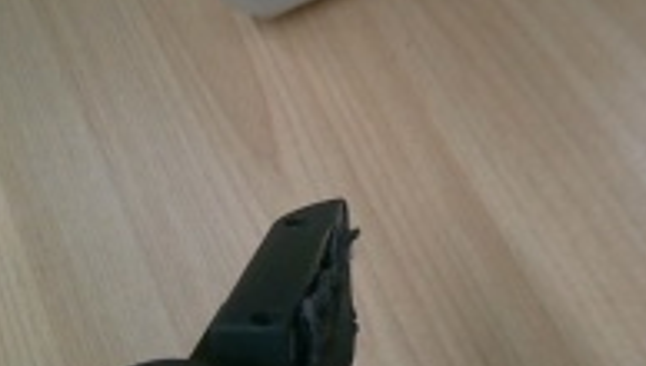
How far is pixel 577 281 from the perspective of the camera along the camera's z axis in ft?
0.492

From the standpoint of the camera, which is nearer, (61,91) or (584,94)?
(584,94)

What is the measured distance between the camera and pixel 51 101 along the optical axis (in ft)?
0.682

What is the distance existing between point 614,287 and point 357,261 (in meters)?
0.057

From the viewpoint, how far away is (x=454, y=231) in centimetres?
16.2

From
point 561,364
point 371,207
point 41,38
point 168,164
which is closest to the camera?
point 561,364

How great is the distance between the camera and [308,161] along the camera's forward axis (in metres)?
0.179

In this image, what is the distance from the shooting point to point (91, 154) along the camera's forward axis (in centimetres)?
19.8

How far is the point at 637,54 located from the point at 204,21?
0.112 metres

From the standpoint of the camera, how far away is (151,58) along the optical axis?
0.666 ft

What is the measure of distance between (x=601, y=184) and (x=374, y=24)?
2.78 inches

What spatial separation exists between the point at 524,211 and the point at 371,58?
5.6 centimetres

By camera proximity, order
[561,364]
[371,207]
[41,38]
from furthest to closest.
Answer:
[41,38], [371,207], [561,364]

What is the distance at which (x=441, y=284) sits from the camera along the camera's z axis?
0.522 ft

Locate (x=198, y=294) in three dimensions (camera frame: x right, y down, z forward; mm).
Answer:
(-28, 26, 176)

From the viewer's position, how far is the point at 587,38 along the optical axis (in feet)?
0.550

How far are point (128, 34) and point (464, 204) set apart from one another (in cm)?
10.5

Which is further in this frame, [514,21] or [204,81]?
[204,81]

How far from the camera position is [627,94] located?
6.31 inches

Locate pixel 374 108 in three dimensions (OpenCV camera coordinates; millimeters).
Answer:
(13, -18, 178)

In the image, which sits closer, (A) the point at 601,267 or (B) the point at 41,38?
(A) the point at 601,267

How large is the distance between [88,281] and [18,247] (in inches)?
0.89

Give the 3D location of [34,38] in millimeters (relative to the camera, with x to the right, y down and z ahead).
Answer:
(-78, -40, 217)
